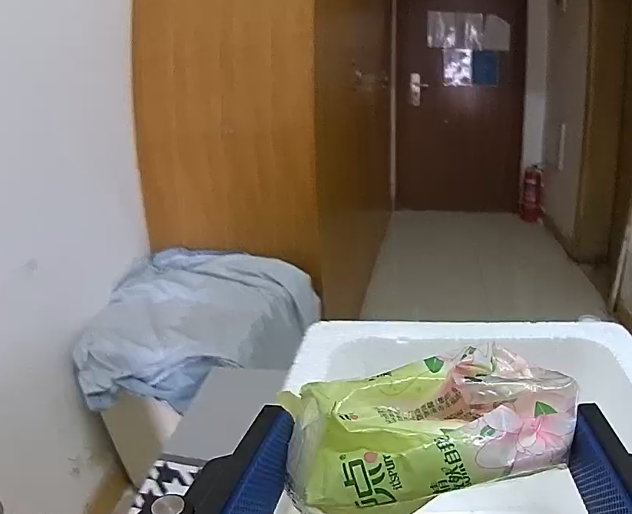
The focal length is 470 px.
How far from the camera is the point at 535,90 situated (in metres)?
3.286

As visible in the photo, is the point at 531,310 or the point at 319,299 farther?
the point at 531,310

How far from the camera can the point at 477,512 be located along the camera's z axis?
0.273 metres

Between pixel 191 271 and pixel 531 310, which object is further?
pixel 531 310

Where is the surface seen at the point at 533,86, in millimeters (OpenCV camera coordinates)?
(1645, -1387, 3277)

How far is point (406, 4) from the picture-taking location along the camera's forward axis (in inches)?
130.19

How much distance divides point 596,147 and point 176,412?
8.290 ft

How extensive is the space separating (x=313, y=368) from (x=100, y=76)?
128.4 cm

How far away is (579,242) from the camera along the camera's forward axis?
2555 millimetres

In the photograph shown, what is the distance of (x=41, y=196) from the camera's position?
101.5 centimetres

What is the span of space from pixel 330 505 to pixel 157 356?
103.8 cm

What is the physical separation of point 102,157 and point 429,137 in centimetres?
289.6

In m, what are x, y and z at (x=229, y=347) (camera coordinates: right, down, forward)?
(-0.200, 0.200, 1.050)

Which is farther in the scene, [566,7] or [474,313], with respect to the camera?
[566,7]

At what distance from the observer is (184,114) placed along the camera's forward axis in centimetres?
134.6

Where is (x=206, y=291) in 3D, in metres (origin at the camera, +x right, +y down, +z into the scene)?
(-0.306, 0.091, 1.281)

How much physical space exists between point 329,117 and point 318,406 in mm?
1436

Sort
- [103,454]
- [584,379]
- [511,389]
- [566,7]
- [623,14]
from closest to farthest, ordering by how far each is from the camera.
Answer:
[511,389] → [584,379] → [103,454] → [623,14] → [566,7]

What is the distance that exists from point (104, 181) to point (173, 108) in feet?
0.966

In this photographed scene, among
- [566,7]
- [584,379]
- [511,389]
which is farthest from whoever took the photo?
[566,7]

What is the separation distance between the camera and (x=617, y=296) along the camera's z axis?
1901mm

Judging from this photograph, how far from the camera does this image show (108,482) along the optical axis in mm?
1198

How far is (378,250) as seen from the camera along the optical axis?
9.485 ft
